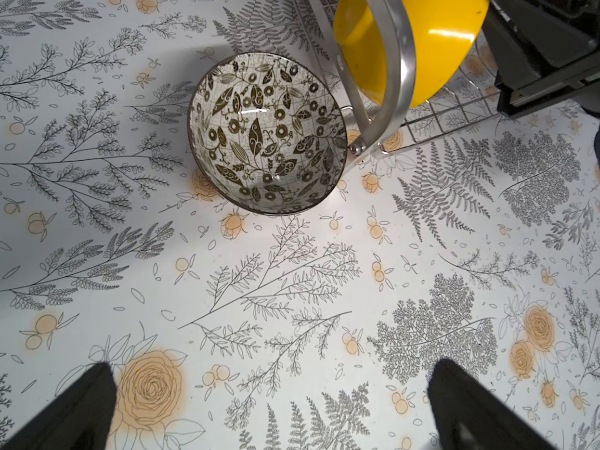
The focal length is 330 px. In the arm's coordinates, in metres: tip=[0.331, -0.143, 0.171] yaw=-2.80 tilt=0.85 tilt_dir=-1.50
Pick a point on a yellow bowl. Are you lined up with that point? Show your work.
Yellow bowl: pixel (445, 1)
Spot straight below the gripper: (206, 339)
Error right in the picture ≈ 0.105 m
Error up in the picture ≈ 0.170 m
Picture right, in the arm's axes = (cos(yaw), sin(yaw)) = (cos(-2.80), sin(-2.80)) = (-0.942, -0.335)
Picture up, in the arm's axes = (-sin(yaw), cos(yaw)) = (0.335, -0.942)
Move = error right * picture right + error up * picture up = 0.105 * (-0.942, -0.335) + 0.170 * (0.335, -0.942) = (-0.042, -0.195) m
New position = tip + move = (0.331, -0.143) + (-0.042, -0.195) = (0.289, -0.338) m
Distance to move = sqrt((-0.042)^2 + (-0.195)^2) = 0.199 m
Lined up (within 0.02 m)? 0.199 >= 0.02, so no
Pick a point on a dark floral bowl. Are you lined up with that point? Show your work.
Dark floral bowl: pixel (266, 123)
Spot straight below the gripper: (206, 339)
Error right in the picture ≈ 0.039 m
Error up in the picture ≈ 0.160 m
Picture right, in the arm's axes = (cos(yaw), sin(yaw)) = (cos(-2.80), sin(-2.80)) = (-0.942, -0.335)
Picture up, in the arm's axes = (-sin(yaw), cos(yaw)) = (0.335, -0.942)
Move = error right * picture right + error up * picture up = 0.039 * (-0.942, -0.335) + 0.160 * (0.335, -0.942) = (0.017, -0.164) m
New position = tip + move = (0.331, -0.143) + (0.017, -0.164) = (0.348, -0.307) m
Distance to move = sqrt(0.017^2 + (-0.164)^2) = 0.165 m
Lined up (within 0.02 m)? 0.165 >= 0.02, so no
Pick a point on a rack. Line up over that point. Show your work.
Rack: pixel (452, 111)
Spot straight below the gripper: (206, 339)
Error right in the picture ≈ 0.265 m
Error up in the picture ≈ 0.219 m
Picture right, in the arm's axes = (cos(yaw), sin(yaw)) = (cos(-2.80), sin(-2.80)) = (-0.942, -0.335)
Picture up, in the arm's axes = (-sin(yaw), cos(yaw)) = (0.335, -0.942)
Move = error right * picture right + error up * picture up = 0.265 * (-0.942, -0.335) + 0.219 * (0.335, -0.942) = (-0.176, -0.295) m
New position = tip + move = (0.331, -0.143) + (-0.176, -0.295) = (0.155, -0.438) m
Distance to move = sqrt((-0.176)^2 + (-0.295)^2) = 0.344 m
Lined up before the move (within 0.02 m)? 0.344 >= 0.02, so no
